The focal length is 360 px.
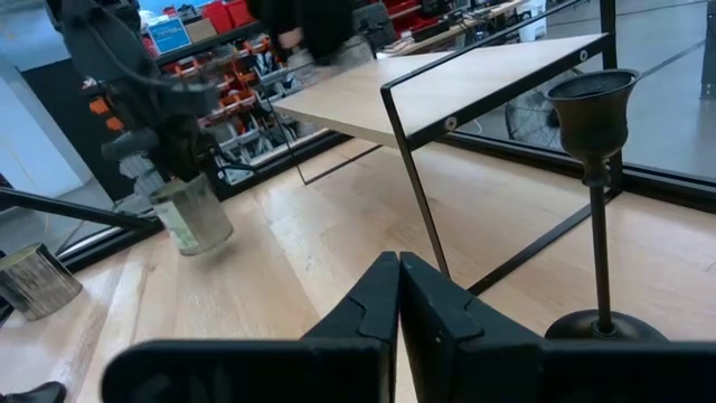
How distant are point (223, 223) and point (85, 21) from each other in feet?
0.861

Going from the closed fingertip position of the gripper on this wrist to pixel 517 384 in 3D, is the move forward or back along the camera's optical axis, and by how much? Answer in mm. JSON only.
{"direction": "back", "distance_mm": 69}

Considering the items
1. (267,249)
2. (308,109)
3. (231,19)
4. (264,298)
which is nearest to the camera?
(264,298)

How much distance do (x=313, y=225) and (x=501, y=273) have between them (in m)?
0.268

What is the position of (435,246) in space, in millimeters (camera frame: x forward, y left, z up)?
(269, -56, -31)

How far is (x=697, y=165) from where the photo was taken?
1491 mm

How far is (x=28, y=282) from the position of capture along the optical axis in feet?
1.711

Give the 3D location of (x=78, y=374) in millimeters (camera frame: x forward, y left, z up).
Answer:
(382, 300, -181)

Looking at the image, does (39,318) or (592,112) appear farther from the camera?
(39,318)

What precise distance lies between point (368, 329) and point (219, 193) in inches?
28.11

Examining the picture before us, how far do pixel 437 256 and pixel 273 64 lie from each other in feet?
7.950

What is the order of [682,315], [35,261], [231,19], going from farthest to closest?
1. [231,19]
2. [35,261]
3. [682,315]

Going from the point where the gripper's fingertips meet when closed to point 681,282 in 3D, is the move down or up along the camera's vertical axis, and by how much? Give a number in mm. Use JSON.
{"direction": "down", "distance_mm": 35}

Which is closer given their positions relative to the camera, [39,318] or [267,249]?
[267,249]

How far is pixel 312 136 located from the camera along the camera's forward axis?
32.40 inches

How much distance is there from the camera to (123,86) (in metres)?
0.411

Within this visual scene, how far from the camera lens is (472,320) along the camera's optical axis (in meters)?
0.064

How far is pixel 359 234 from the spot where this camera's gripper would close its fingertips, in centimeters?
33.2

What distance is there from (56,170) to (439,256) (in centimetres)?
453.4

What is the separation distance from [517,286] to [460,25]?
3.122 meters

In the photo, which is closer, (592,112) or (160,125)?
(592,112)

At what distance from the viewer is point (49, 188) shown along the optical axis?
3.542 meters

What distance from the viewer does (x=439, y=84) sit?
321mm

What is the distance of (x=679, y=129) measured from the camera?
5.734 ft

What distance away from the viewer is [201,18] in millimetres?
2181

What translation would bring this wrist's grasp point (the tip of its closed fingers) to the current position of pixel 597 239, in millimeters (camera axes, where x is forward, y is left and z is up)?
(65, -105, 2)

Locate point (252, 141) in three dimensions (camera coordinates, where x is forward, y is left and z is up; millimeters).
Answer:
(2428, 723, 427)
